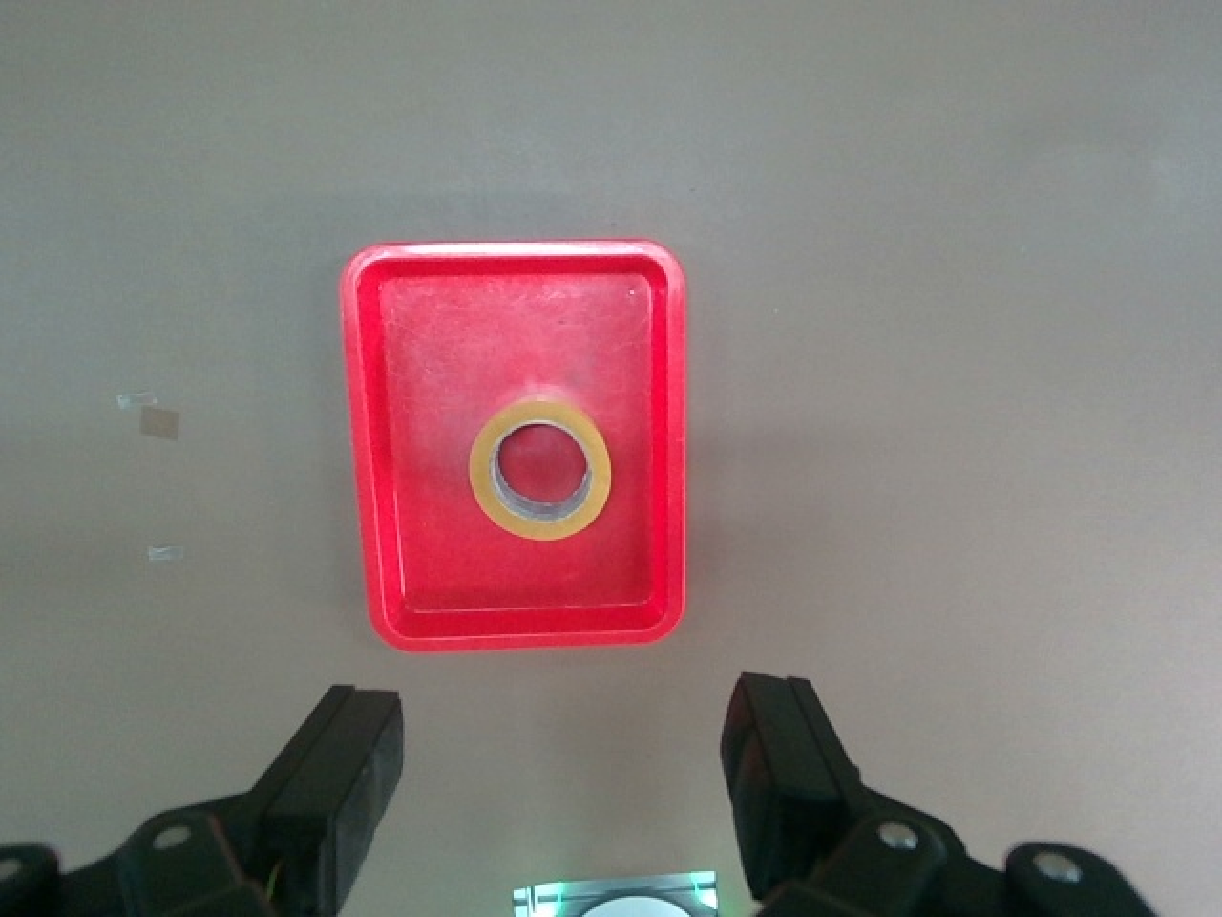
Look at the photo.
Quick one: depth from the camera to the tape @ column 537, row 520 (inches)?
Approx. 23.4 inches.
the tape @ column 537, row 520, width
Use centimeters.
Approx. 11.1 centimeters.
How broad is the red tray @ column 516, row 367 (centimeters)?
Approx. 26.4 centimeters.
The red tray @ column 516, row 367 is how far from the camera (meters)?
Approx. 0.606 meters.
